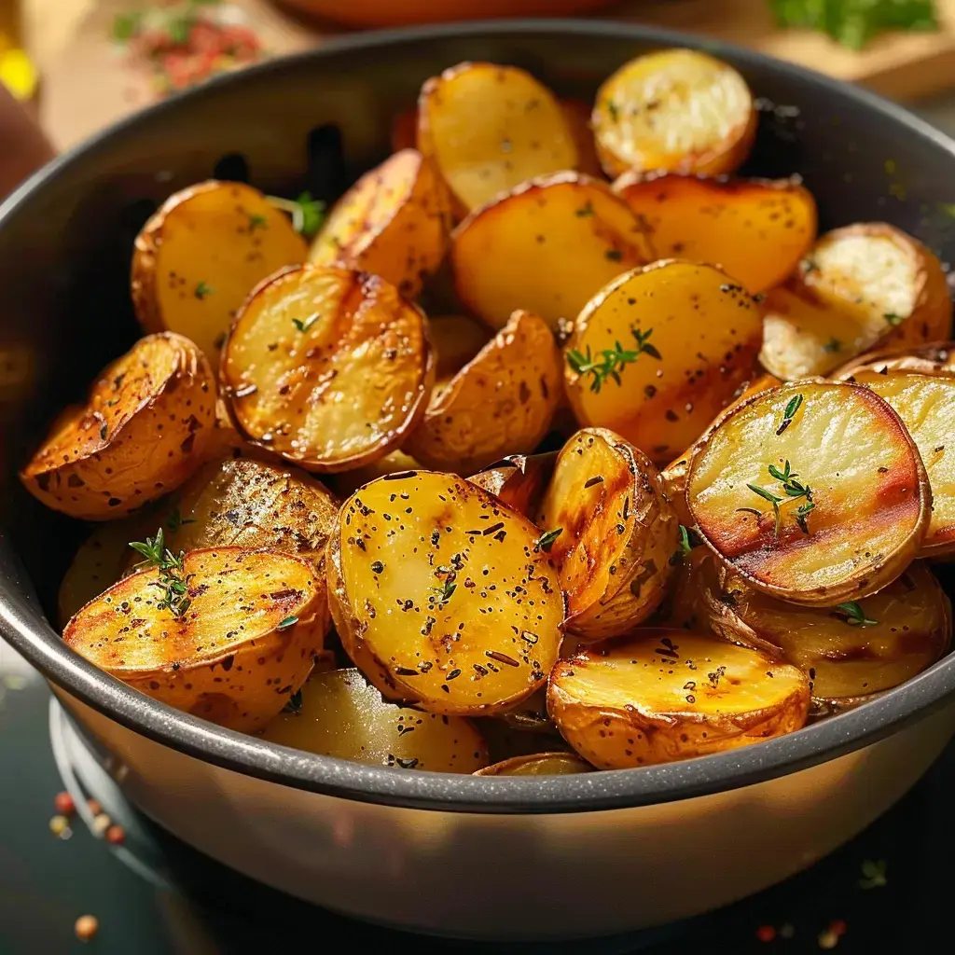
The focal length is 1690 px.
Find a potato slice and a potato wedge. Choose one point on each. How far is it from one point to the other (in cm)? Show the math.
Potato slice: pixel (210, 633), depth ≈ 32.2 cm
Potato wedge: pixel (671, 698), depth ≈ 31.2 cm
Difference across the image ≈ 8.7 cm
Depth difference = 32.2 - 31.2 = 1.0 cm
Straight-line distance = √(difference across the image² + depth difference²) = √(8.7² + 1.0²) = 8.8 cm
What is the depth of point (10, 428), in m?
0.383
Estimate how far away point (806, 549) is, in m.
0.318
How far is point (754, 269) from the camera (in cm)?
41.5
